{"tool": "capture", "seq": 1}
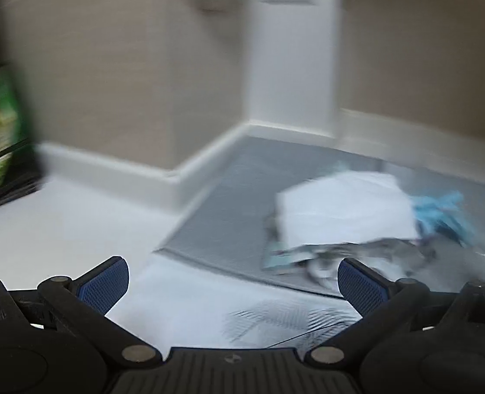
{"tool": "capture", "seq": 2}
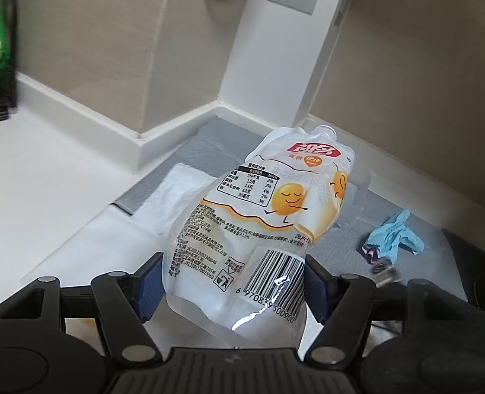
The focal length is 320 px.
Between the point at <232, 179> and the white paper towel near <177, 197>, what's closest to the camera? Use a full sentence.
Between the point at <232, 179> and the white paper towel near <177, 197>, the one that comes first in depth is the point at <232, 179>.

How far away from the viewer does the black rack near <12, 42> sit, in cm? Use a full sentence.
Seen from the camera, the black rack near <12, 42> lies at a depth of 37.5 centimeters.

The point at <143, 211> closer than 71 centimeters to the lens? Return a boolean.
true

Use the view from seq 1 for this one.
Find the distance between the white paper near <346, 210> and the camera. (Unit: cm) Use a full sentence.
From where the picture was taken, the white paper near <346, 210> is about 31.2 centimeters away.

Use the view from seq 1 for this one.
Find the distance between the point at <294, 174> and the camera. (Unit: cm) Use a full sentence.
From where the picture was taken, the point at <294, 174> is about 46.6 centimeters away.

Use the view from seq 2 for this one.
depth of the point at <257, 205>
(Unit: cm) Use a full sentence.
As far as I can tell, the point at <257, 205> is 15.9 centimeters from the camera.

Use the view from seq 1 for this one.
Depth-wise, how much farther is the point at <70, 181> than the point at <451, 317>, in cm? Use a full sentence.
Relative to the point at <451, 317>, the point at <70, 181> is further back by 42.0 centimeters.

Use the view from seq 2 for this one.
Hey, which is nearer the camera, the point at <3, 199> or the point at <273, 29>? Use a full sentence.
Between the point at <3, 199> and the point at <273, 29>, the one that comes first in depth is the point at <3, 199>.

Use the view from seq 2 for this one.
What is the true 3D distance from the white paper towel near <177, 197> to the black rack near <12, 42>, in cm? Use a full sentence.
The distance of the white paper towel near <177, 197> from the black rack near <12, 42> is about 38.3 centimeters.

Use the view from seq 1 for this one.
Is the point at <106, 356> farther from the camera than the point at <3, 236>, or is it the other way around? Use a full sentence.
Ranking the point at <106, 356> and the point at <3, 236> by depth, the farther comes out as the point at <3, 236>.

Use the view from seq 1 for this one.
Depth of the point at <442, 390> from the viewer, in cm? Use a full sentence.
The point at <442, 390> lies at roughly 4.4 centimeters from the camera.

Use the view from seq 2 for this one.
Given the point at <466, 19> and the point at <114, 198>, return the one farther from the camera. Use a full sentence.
Between the point at <466, 19> and the point at <114, 198>, the more distant from the lens is the point at <466, 19>.

